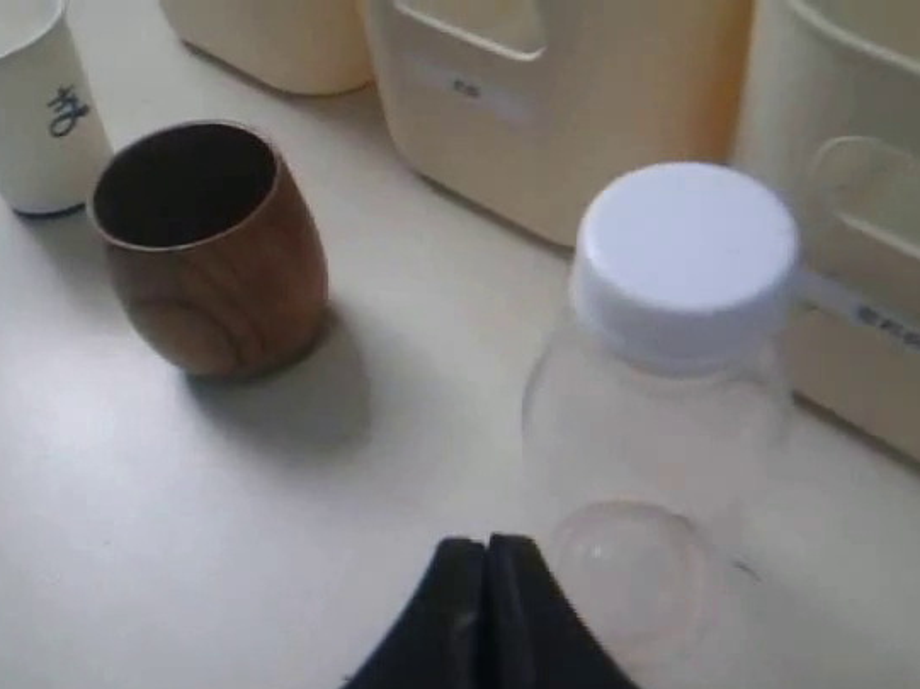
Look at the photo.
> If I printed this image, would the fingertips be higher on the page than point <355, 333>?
No.
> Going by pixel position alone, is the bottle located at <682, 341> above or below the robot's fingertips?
In the photo, the bottle located at <682, 341> is above the robot's fingertips.
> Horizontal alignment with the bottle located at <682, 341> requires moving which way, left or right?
From what I can see, right.
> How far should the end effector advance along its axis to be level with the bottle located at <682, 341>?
3.7 centimetres more.
